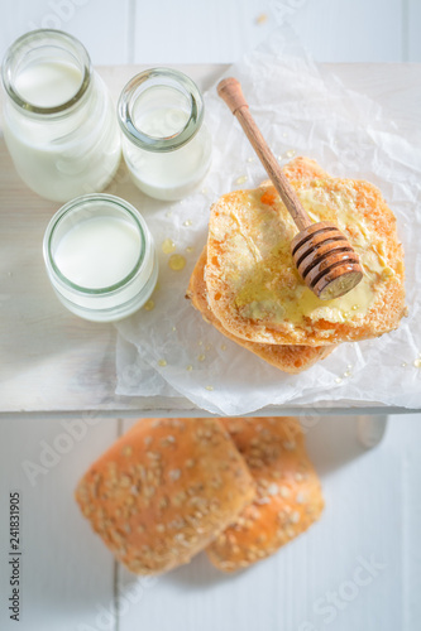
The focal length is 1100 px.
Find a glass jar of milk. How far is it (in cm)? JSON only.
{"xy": [164, 133], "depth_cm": 73.2}
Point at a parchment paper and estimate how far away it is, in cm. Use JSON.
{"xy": [340, 152], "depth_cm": 77.1}
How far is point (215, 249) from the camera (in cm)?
71.3
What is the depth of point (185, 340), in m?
0.750
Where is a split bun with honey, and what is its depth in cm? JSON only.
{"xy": [273, 279], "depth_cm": 70.6}
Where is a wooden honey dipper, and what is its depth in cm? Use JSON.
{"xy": [311, 239], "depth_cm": 68.4}
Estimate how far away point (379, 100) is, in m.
0.779
